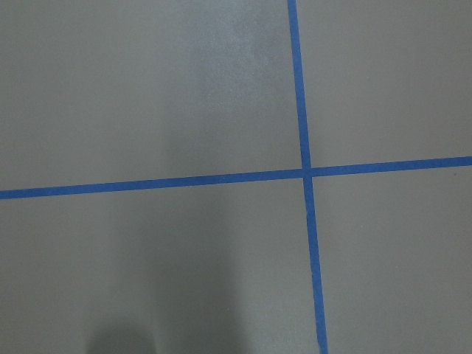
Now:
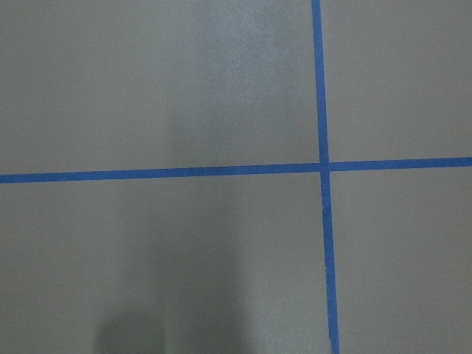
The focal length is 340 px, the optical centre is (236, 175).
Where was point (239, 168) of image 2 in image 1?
[222, 177]
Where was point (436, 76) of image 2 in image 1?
[416, 77]
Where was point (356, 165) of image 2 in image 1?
[338, 170]
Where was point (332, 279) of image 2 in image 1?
[319, 283]
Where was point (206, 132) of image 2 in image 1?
[189, 142]
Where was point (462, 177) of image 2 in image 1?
[444, 177]
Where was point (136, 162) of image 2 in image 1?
[120, 175]
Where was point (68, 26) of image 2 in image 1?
[49, 42]
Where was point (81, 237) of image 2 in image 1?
[69, 252]
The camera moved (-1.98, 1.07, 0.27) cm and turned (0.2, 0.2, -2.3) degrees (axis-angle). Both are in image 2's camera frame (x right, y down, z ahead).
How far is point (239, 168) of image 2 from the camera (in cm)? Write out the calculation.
Match in image 1: (222, 177)
Lens distortion: small
Corrected for the turn = (222, 177) rotated by (-0.2, -0.2, 2.3) degrees = (221, 178)
Disparity in x = 221 - 239 = -18 px
Pixels from centre = 221 - 236 = -15 px
Depth = (focal length · move right - pixels from centre · move ahead) / disparity = (340 · (-1.98) - (-15) · 0.27) / (-18) = (-673.2 - (-4.05)) / (-18) = -669.15 / (-18) = 37.2 cm
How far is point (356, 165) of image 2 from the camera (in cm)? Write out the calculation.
Match in image 1: (338, 170)
Lens distortion: small
Corrected for the turn = (338, 170) rotated by (-0.2, -0.2, 2.3) degrees = (337, 175)
Disparity in x = 337 - 356 = -19 px
Pixels from centre = 337 - 236 = 101 px
Depth = (focal length · move right - pixels from centre · move ahead) / disparity = (340 · (-1.98) - 101 · 0.27) / (-19) = (-673.2 - 27.27) / (-19) = -700.47 / (-19) = 36.9 cm
